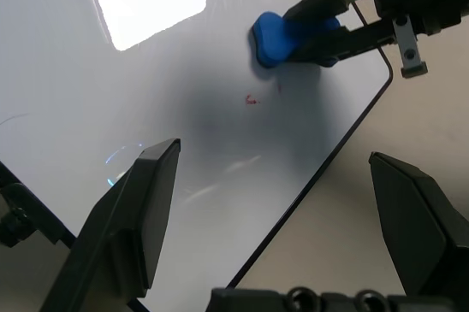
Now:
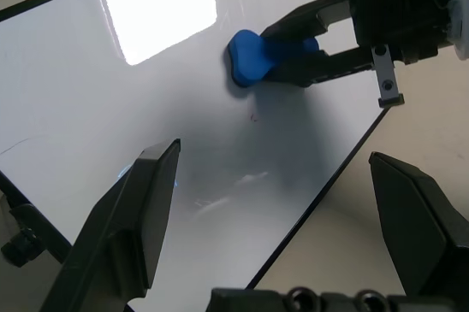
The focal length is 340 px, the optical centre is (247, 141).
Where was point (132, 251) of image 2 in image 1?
on the gripper
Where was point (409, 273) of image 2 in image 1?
on the gripper
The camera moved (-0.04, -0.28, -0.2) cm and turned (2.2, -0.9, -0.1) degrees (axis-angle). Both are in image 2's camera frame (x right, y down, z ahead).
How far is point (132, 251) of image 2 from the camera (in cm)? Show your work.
Same point in image 1: it moves with the camera, so can't triangulate
Estimated depth ≈ 8.0 cm
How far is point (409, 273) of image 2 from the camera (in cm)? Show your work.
Same point in image 1: it moves with the camera, so can't triangulate
Estimated depth ≈ 9.3 cm
